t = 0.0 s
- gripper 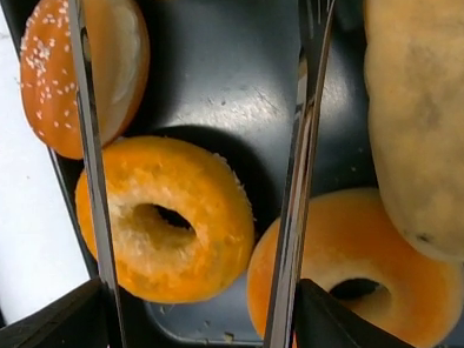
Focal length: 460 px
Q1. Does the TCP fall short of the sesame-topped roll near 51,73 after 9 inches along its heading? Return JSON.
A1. {"answer": false}

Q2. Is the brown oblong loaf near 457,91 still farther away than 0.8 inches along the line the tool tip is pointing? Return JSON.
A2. {"answer": true}

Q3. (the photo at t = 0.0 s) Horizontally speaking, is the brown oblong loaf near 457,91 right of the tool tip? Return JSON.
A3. {"answer": true}

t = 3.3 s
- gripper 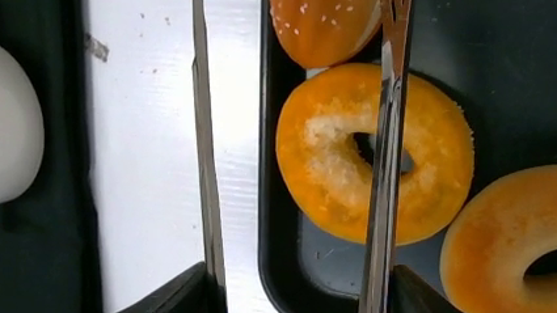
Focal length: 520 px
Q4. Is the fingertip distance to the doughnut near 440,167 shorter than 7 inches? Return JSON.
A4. {"answer": true}

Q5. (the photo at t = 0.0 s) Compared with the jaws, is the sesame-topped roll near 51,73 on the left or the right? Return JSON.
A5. {"answer": "left"}

